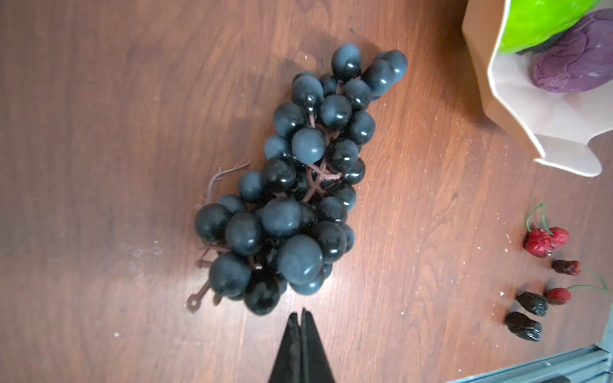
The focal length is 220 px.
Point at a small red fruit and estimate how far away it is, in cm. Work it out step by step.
Position in the image: (539, 248)
Opposite edges: (534, 255), (545, 231)
Size in the image = √((545 - 534)² + (255 - 231)²) = 26 px
True size ≈ 3.2 cm
Distance = focal length · true size / size in the image = 220 · 3.2 / 26 = 27.1 cm
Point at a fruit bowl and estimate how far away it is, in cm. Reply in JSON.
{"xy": [552, 123], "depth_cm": 20.6}
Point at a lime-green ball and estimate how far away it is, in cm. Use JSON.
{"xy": [539, 19], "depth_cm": 15.4}
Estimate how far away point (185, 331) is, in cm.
14.2
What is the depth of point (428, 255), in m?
0.221
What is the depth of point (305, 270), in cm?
8.7
